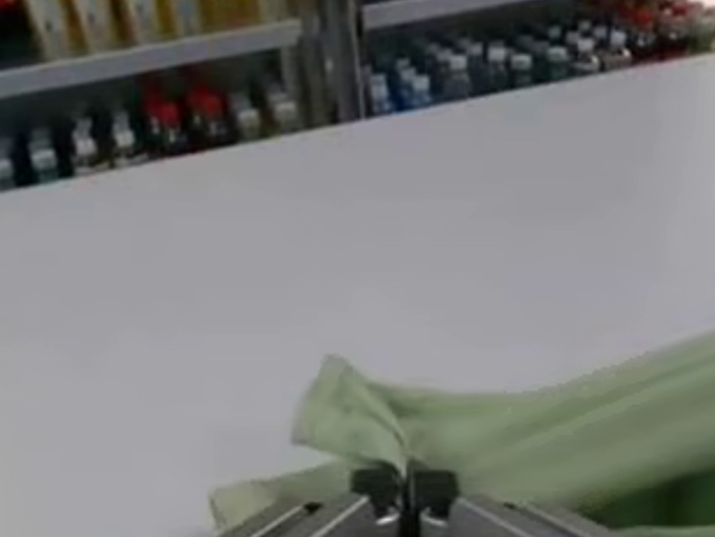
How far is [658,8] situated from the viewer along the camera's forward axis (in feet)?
5.475

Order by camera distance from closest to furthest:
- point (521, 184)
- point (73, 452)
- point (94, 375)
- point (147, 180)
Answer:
point (73, 452)
point (94, 375)
point (521, 184)
point (147, 180)

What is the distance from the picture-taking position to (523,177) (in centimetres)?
47.7

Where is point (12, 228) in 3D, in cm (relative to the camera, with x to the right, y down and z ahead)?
(-21.9, -2.5, 48.5)

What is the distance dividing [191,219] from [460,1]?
109.4cm

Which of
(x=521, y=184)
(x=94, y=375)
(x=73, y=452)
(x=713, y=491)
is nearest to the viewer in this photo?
(x=713, y=491)

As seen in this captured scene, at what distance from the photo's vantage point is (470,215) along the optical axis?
0.439m

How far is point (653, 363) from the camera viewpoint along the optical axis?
28.9 centimetres

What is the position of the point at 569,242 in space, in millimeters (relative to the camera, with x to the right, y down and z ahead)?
(110, -13, 398)

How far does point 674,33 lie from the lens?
1.604 m

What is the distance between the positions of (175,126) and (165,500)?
118.9cm

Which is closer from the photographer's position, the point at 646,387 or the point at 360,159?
the point at 646,387

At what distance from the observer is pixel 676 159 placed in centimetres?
47.8

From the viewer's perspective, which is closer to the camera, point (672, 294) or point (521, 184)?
point (672, 294)

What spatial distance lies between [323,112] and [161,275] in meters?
1.006

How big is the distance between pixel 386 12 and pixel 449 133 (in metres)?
0.910

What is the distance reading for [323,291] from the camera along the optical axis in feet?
1.247

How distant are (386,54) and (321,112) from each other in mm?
355

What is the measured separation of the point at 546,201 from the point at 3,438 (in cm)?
30.7

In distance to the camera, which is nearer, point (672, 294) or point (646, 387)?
point (646, 387)

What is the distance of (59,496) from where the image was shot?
27.4cm

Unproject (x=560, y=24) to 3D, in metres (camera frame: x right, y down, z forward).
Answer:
(0.455, -0.543, 1.730)

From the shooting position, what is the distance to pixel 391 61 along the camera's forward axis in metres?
1.610
